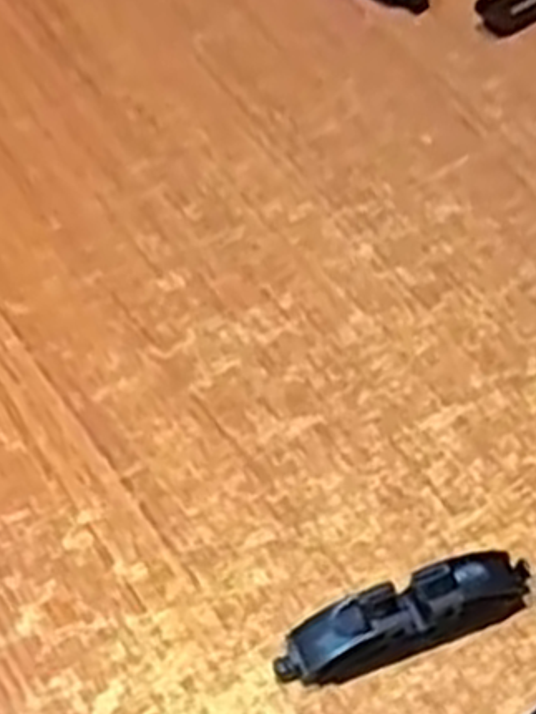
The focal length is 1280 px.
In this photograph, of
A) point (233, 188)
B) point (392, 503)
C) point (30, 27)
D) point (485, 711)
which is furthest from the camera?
point (30, 27)

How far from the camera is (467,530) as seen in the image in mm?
412

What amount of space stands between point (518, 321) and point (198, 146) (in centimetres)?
15.7

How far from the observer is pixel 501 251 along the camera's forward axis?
1.675 ft

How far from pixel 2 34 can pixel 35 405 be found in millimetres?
231

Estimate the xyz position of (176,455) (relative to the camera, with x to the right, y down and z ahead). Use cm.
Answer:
(-3.0, 3.3, 43.5)

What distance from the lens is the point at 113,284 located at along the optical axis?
0.495 m

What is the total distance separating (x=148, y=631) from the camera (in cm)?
38.6

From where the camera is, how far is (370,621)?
36.8 cm

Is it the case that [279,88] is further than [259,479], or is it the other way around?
[279,88]

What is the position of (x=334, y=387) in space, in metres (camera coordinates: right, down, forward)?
(0.024, 0.011, 0.459)

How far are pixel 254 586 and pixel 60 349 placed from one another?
0.123 metres

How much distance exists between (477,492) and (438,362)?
6.1 centimetres

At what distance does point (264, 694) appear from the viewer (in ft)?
1.213

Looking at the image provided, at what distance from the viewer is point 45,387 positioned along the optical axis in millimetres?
454

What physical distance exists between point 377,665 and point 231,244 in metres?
0.197

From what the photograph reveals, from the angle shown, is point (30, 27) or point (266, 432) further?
point (30, 27)

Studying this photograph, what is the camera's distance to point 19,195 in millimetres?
531

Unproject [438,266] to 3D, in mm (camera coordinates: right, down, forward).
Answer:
(67, -35, 505)

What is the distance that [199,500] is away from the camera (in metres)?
0.421

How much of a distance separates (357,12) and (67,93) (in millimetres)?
146

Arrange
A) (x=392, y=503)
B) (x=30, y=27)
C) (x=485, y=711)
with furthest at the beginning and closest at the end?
(x=30, y=27) > (x=392, y=503) > (x=485, y=711)

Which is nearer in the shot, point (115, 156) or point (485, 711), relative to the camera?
point (485, 711)
